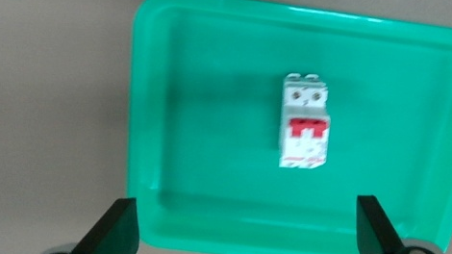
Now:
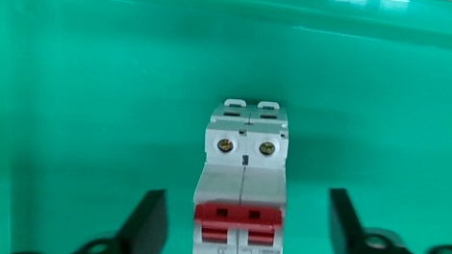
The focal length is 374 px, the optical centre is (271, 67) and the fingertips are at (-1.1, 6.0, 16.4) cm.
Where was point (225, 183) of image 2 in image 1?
[299, 111]
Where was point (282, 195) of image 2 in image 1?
[326, 115]
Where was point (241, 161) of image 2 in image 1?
[304, 102]
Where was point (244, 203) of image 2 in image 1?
[310, 118]
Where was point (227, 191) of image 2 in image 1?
[301, 114]
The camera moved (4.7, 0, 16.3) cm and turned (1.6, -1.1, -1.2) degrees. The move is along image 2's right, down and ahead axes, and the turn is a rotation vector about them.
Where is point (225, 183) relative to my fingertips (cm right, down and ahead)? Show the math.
Same point in image 1: (299, 111)
Lens distortion: small
Corrected for the turn = (299, 111) rotated by (-1.6, 1.1, 1.2) degrees = (305, 122)
Parallax in x = 305 - 225 = 80 px
Pixels from centre = 305 - 271 = 34 px
Depth = (focal length * move right - pixels from centre * move ahead) / parallax = (374 * 4.7 - 34 * 16.3) / 80 = (1757.8 - 554.2) / 80 = 1203.6 / 80 = 15.0 cm
Right of the camera = (x - centre x) * depth / focal length = (225 - 271) * 15.0 / 374 = -1.8 cm
Down from the camera = (y - centre y) * depth / focal length = (183 - 67) * 15.0 / 374 = 4.7 cm
Offset = (right, down, depth) - fingertips = (-1.8, 4.7, 15.0) - (-1.1, 6.0, 16.4) = (-0.7, -1.3, -1.4) cm
Between the fingers? maybe
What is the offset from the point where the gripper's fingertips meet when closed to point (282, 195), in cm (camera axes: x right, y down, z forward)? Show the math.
Same point in image 1: (326, 115)
Lens distortion: small
Corrected for the turn = (326, 115) rotated by (-1.6, 1.1, 1.2) degrees = (332, 127)
Parallax in y = 127 - 195 = -68 px
Pixels from centre = 127 - 67 = 60 px
Depth = (focal length * move down - pixels from centre * move ahead) / parallax = (374 * 0 - 60 * 16.3) / (-68) = (0 - 978) / (-68) = -978 / (-68) = 14.4 cm
Right of the camera = (x - centre x) * depth / focal length = (282 - 271) * 14.4 / 374 = 0.4 cm
Down from the camera = (y - centre y) * depth / focal length = (195 - 67) * 14.4 / 374 = 4.9 cm
Offset = (right, down, depth) - fingertips = (0.4, 4.9, 14.4) - (-1.1, 6.0, 16.4) = (1.5, -1.1, -2.0) cm
Between the fingers? maybe
